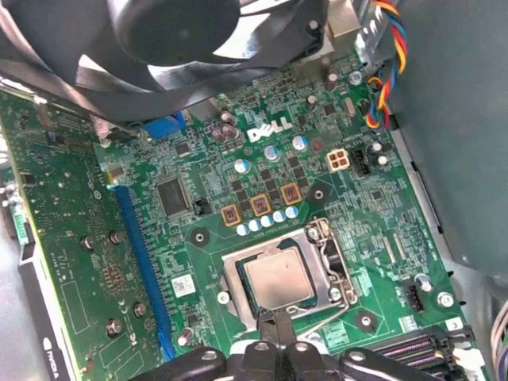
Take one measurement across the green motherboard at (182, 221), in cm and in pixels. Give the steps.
Physical size: about 18.6 cm
Edges: (37, 239), (414, 193)
Size in pixels = sqrt((414 - 37)^2 + (239 - 193)^2) = 380 px
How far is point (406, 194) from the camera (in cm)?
17.6
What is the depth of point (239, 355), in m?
0.104
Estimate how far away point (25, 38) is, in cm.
8.6
